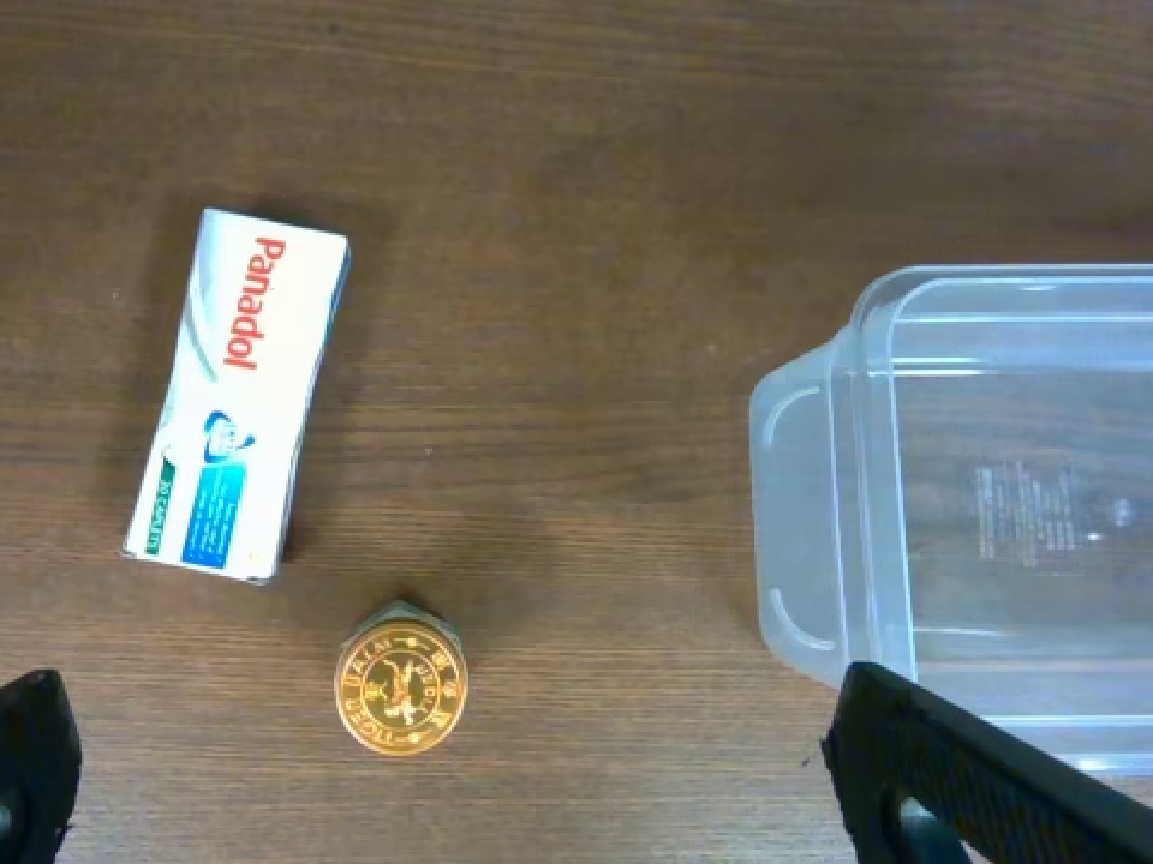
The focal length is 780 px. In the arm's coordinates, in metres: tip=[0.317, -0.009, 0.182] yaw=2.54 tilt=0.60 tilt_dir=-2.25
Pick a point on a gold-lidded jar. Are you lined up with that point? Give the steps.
Gold-lidded jar: pixel (402, 673)
Going straight down, the gripper lands at: (429, 600)
Gap right in the image ≈ -0.008 m
Gap up in the image ≈ -0.018 m
Image right, in the arm's axes = (cos(yaw), sin(yaw)) = (cos(2.54), sin(2.54)) = (-0.824, 0.566)
Image up, in the arm's axes = (-sin(yaw), cos(yaw)) = (-0.566, -0.824)
Move = gap right × image right + gap up × image up = -0.008 × (-0.824, 0.566) + (-0.018) × (-0.566, -0.824) = (0.017, 0.010) m
Goal = tip + move = (0.317, -0.009) + (0.017, 0.010) = (0.334, 0.001) m
Distance to move = √(0.017² + 0.010²) = 0.01972 m
Lined up (within 0.02 m)? 0.01972 < 0.02, so yes
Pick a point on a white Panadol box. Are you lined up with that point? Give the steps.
White Panadol box: pixel (270, 265)
Going straight down, the gripper lands at: (429, 600)
Gap right in the image ≈ -0.056 m
Gap up in the image ≈ 0.114 m
Image right, in the arm's axes = (cos(yaw), sin(yaw)) = (cos(2.54), sin(2.54)) = (-0.824, 0.566)
Image up, in the arm's axes = (-sin(yaw), cos(yaw)) = (-0.566, -0.824)
Move = gap right × image right + gap up × image up = -0.056 × (-0.824, 0.566) + 0.114 × (-0.566, -0.824) = (-0.018, -0.126) m
Goal = tip + move = (0.317, -0.009) + (-0.018, -0.126) = (0.299, -0.135) m
Distance to move = √((-0.018)² + (-0.126)²) = 0.127 m
Lined up (within 0.02 m)? 0.127 ≥ 0.02, so no
